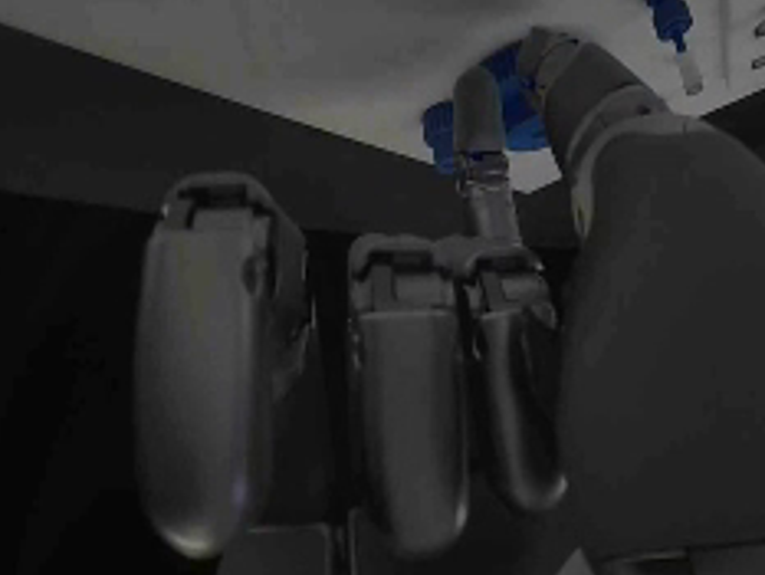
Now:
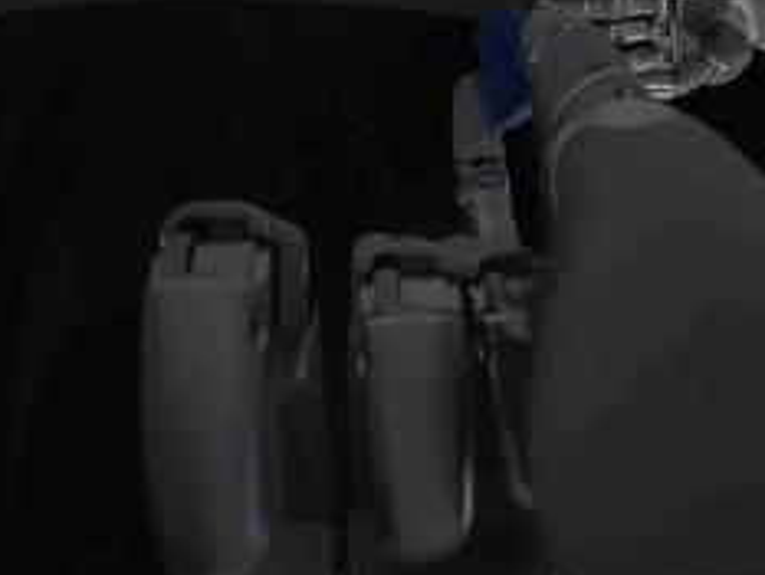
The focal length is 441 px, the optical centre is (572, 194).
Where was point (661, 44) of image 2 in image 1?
out of view
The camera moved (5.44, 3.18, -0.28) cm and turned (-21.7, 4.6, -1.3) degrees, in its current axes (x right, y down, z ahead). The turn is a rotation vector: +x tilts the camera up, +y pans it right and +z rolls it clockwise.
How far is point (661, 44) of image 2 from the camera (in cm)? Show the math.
Match in image 1: out of view, so can't triangulate
Estimated depth ≈ 34.5 cm
